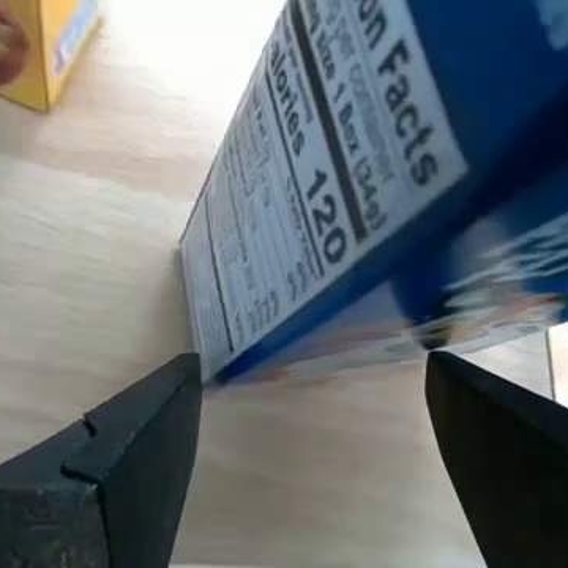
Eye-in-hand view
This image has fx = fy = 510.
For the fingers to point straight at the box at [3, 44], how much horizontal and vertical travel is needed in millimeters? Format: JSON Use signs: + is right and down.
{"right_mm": -72, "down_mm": -66}

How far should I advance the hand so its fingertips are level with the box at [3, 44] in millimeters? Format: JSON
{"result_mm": 31}

